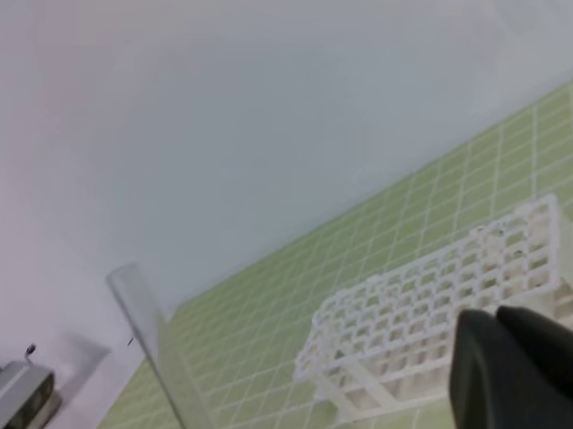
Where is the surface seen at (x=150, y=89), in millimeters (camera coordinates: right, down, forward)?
(-222, -203, 960)

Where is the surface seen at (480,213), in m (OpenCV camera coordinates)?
(0.210, -0.001, 0.646)

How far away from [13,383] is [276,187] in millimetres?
715

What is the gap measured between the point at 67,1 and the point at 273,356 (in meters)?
0.633

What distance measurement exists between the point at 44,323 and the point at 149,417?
706 millimetres

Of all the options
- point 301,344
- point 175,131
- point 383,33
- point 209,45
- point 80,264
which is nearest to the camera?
point 301,344

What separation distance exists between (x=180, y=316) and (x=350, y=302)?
709mm

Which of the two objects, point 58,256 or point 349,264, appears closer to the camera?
point 349,264

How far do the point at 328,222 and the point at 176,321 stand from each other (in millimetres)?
412

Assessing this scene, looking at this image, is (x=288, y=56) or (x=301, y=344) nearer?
(x=301, y=344)

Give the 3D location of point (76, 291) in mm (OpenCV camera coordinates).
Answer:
(-488, 180, 1353)

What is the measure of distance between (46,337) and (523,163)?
1.268m

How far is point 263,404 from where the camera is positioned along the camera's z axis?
66.4 cm

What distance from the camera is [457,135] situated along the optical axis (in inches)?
31.96

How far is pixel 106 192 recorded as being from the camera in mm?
1131

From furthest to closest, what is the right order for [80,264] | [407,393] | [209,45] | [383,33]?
[80,264], [209,45], [383,33], [407,393]

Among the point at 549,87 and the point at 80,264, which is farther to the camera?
the point at 80,264

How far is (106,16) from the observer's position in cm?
91.2

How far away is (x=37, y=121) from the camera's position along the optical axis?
3.537 feet

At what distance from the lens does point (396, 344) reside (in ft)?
1.523

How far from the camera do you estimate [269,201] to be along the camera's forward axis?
1.022 meters

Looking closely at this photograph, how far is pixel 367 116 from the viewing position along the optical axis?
34.21 inches

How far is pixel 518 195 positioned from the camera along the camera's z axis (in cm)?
61.7
